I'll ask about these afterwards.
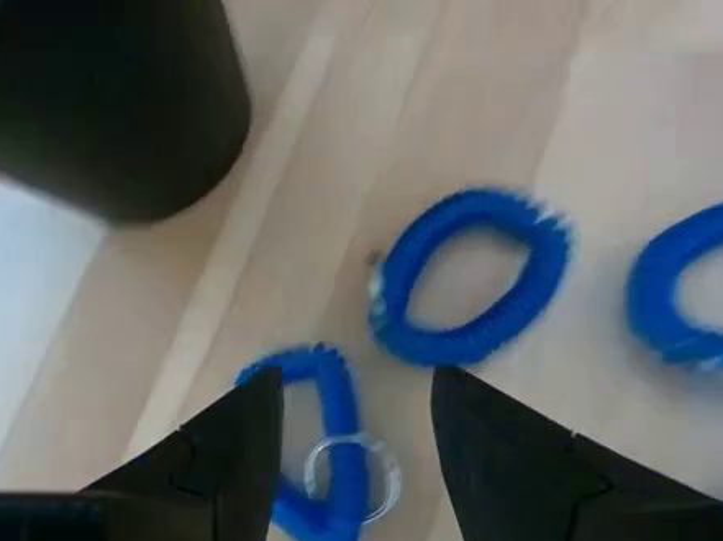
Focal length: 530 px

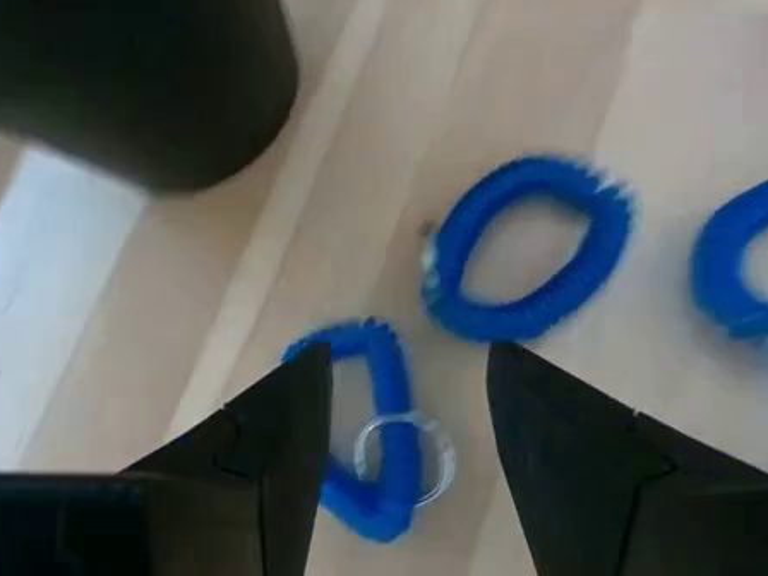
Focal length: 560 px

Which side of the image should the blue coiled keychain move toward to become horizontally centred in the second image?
left
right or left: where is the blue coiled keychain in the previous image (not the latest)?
right
